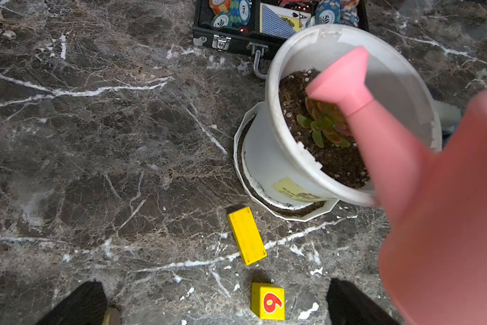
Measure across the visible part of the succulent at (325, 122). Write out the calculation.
Physical span ≈ 6.4 cm
Opposite edges: (306, 100), (345, 147)
Apparent span = √((345 − 306)² + (147 − 100)²) = 61 px
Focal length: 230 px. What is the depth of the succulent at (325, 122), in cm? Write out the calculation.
Distance from the camera = focal length × physical span / apparent span = 230 × 6.4 / 61 = 24.1 cm
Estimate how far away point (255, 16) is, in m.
0.377
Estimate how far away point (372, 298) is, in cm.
30.0
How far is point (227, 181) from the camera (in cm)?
31.5
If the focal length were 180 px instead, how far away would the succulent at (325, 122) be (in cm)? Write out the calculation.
Distance from the camera = focal length × physical span / apparent span = 180 × 6.4 / 61 = 18.9 cm
